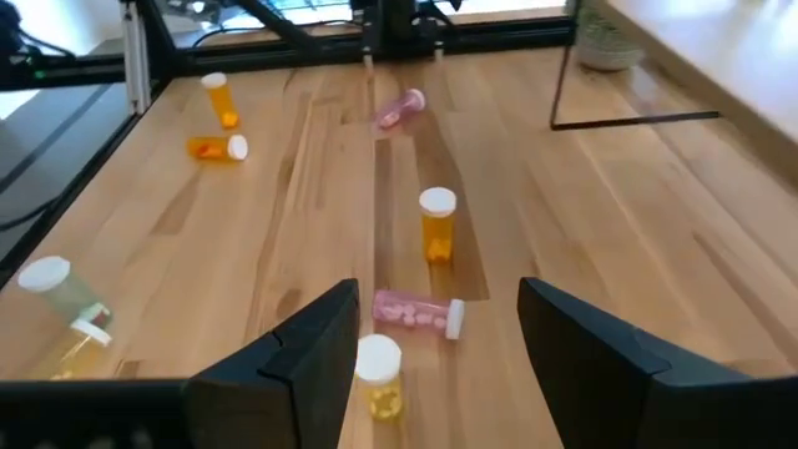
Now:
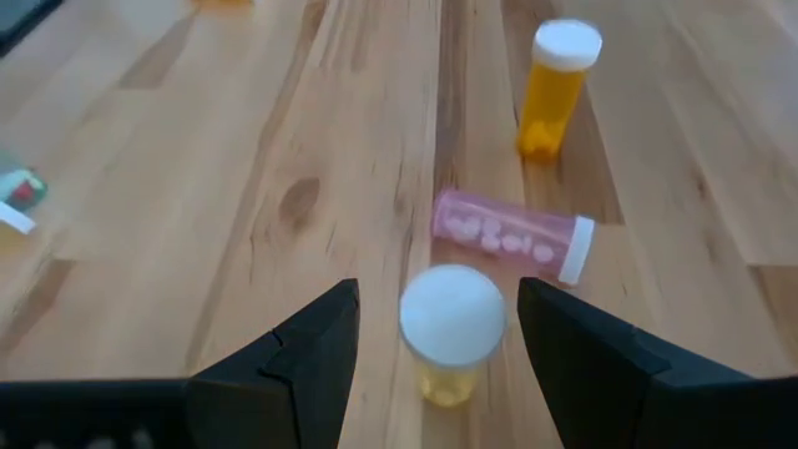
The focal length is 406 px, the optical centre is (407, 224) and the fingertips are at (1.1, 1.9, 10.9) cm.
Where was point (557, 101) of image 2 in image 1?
[441, 229]
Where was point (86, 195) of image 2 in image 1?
[142, 316]
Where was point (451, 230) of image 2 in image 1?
[385, 314]
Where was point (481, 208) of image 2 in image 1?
[403, 299]
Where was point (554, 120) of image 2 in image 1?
[444, 238]
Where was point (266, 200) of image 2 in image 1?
[265, 308]
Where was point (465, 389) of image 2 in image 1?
[396, 405]
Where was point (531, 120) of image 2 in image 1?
[431, 238]
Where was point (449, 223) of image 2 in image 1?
[384, 310]
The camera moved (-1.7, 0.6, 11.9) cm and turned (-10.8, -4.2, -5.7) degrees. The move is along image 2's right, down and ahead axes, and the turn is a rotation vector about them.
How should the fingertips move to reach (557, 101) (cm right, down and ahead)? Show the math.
Match in image 1: (441, 229)
Lens distortion: small
Corrected for the turn = (441, 229) rotated by (10.8, 4.2, 5.7) degrees = (475, 156)
Parallax in x = 475 − 557 = -82 px
Pixels from centre = 475 − 407 = 68 px
Depth = (focal length × move right − pixels from centre × move ahead) ÷ parallax = (406 × (-1.7) − 68 × 11.9) ÷ (-82) = (-690.2 − 809.2) ÷ (-82) = -1499.4 ÷ (-82) = 18.3 cm
Right of the camera = (x − centre x) × depth ÷ focal length = (557 − 407) × 18.3 ÷ 406 = 6.8 cm
Down from the camera = (y − centre y) × depth ÷ focal length = (101 − 224) × 18.3 ÷ 406 = -5.5 cm
Offset = (right, down, depth) − fingertips = (6.8, -5.5, 18.3) − (1.1, 1.9, 10.9) = (5.7, -7.4, 7.4) cm
Would the fingertips close on that exact spot? no
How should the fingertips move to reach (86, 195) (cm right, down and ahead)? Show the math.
Match in image 1: (142, 316)
Lens distortion: small
Corrected for the turn = (142, 316) rotated by (10.8, 4.2, 5.7) degrees = (183, 212)
Parallax in x = 183 − 86 = 97 px
Pixels from centre = 183 − 407 = -224 px
Depth = (focal length × move right − pixels from centre × move ahead) ÷ parallax = (406 × (-1.7) − (-224) × 11.9) ÷ 97 = (-690.2 − (-2665.6)) ÷ 97 = 1975.4 ÷ 97 = 20.4 cm
Right of the camera ≈ -16.4 cm
Down from the camera ≈ -1.5 cm
Offset = (right, down, depth) − fingertips = (-16.4, -1.5, 20.4) − (1.1, 1.9, 10.9) = (-17.5, -3.4, 9.5) cm
Would the fingertips close on that exact spot? no
